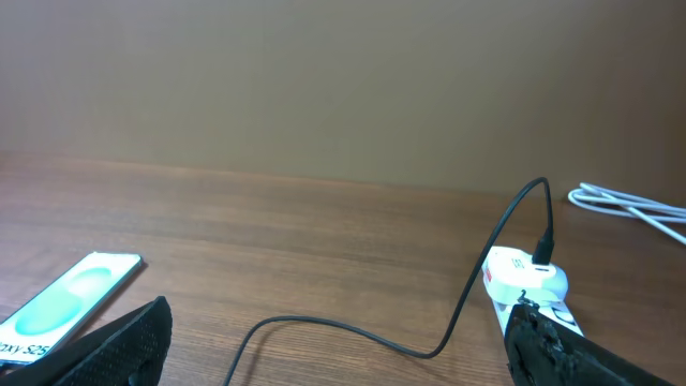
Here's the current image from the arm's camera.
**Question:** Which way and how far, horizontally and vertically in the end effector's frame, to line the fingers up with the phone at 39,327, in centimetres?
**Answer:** Left: 26.9 centimetres; down: 16.6 centimetres.

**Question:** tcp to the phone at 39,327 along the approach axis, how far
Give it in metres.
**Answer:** ~0.156 metres.

